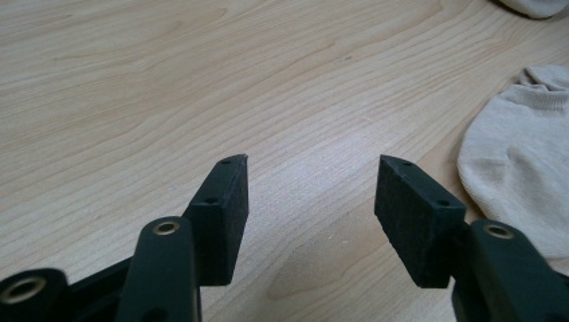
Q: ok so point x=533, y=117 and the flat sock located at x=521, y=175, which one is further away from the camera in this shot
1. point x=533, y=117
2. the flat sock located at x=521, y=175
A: 1
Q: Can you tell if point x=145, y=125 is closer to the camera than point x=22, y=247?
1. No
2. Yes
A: 1
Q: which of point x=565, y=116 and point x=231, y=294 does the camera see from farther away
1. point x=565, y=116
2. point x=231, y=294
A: 1
